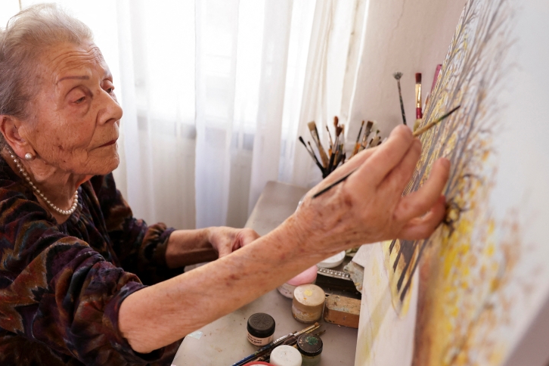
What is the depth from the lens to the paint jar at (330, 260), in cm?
108.7
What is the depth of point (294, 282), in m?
0.994
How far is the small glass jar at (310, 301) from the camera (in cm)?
92.4
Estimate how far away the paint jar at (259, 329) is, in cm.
86.4
